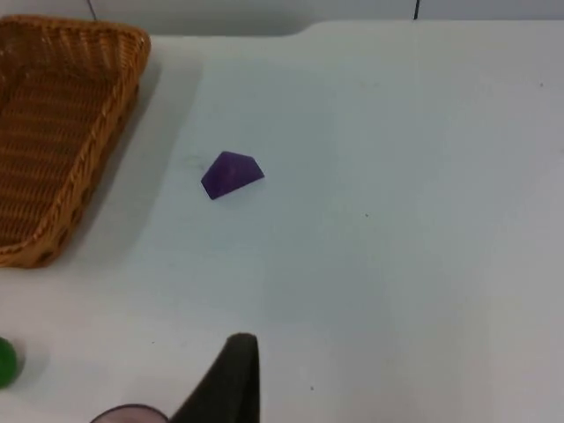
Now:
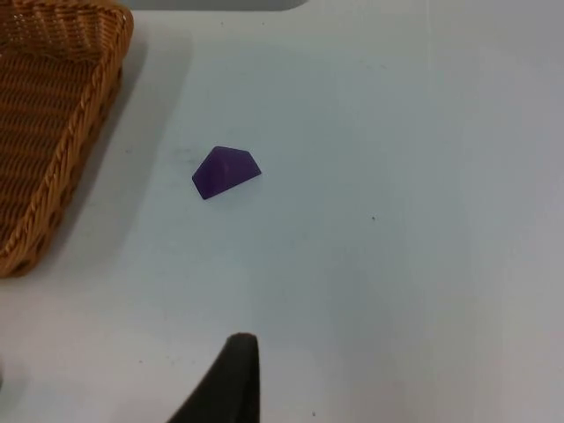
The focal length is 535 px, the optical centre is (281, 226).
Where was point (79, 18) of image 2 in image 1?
[101, 40]
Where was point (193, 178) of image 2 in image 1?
[202, 181]
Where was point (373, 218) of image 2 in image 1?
[366, 216]
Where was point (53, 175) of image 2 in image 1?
[77, 174]
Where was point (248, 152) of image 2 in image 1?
[252, 158]
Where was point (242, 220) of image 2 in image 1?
[247, 218]
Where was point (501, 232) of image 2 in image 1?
[484, 228]
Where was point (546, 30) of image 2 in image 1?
[525, 51]
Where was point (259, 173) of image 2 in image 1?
[262, 176]
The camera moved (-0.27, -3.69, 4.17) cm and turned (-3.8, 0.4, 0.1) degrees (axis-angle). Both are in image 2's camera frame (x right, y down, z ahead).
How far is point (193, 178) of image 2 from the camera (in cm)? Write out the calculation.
In image 1: (202, 181)
Lens distortion: small
Without the rotation = (202, 181) rotated by (3.8, -0.4, -0.1) degrees = (197, 145)
Parallax in y = 145 - 178 = -33 px
Pixels from centre = 145 - 226 = -81 px
Depth = (focal length * move down - pixels from centre * move ahead) / parallax = (535 * (-3.69) - (-81) * 4.17) / (-33) = (-1974.15 - (-337.77)) / (-33) = -1636.38 / (-33) = 49.6 cm
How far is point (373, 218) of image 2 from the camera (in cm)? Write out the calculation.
In image 1: (366, 216)
Lens distortion: small
Without the rotation = (366, 216) rotated by (3.8, -0.4, -0.1) degrees = (362, 180)
Parallax in y = 180 - 218 = -38 px
Pixels from centre = 180 - 226 = -46 px
Depth = (focal length * move down - pixels from centre * move ahead) / parallax = (535 * (-3.69) - (-46) * 4.17) / (-38) = (-1974.15 - (-191.82)) / (-38) = -1782.33 / (-38) = 46.9 cm
